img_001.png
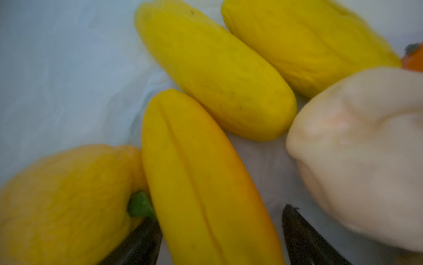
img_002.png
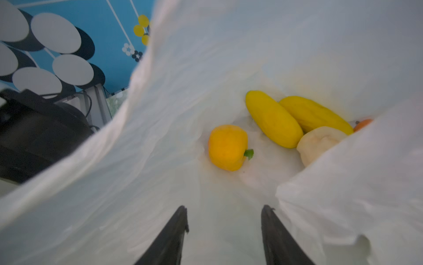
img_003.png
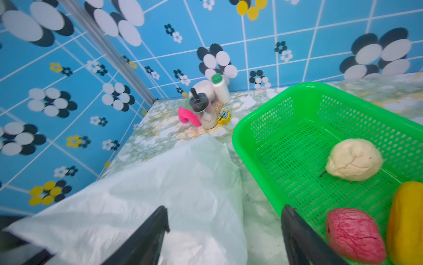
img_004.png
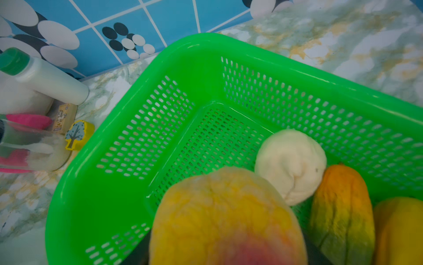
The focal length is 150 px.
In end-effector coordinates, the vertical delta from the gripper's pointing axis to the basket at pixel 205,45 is 3.7 inches up.
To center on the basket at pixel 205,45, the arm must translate left.
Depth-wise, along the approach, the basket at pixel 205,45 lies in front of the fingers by 5.7 inches.
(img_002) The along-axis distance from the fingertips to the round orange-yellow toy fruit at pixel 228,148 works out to 4.4 inches.
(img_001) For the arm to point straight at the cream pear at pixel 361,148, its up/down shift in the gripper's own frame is 2.2 inches up.
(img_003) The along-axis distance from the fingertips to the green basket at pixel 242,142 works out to 10.4 inches.
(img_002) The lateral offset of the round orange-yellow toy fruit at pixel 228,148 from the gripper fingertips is 0.5 inches right.
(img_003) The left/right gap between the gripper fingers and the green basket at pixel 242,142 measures 2.2 inches right.
